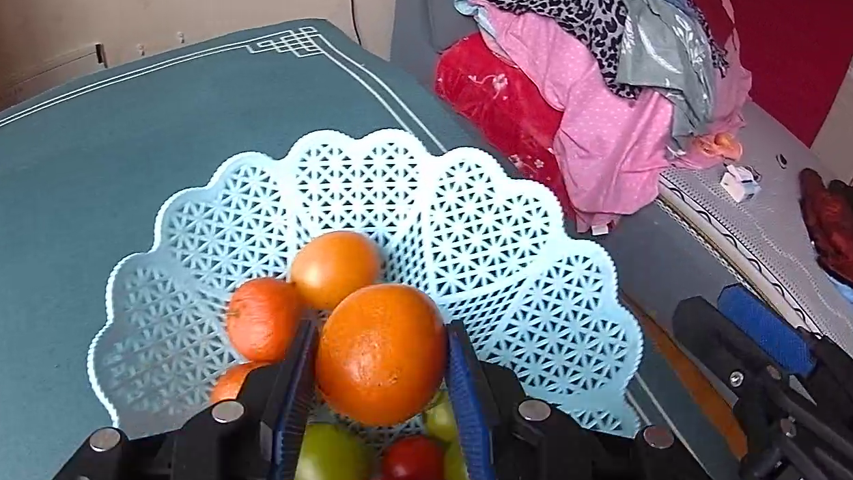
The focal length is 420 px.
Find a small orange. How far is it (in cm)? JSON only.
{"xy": [380, 360], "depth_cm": 10.3}
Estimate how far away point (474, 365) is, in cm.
9.6
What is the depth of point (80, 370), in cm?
17.1
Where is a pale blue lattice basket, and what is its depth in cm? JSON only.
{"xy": [459, 231], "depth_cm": 21.6}
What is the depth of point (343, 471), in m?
0.132
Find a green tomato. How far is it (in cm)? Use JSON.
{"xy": [334, 459], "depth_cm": 13.3}
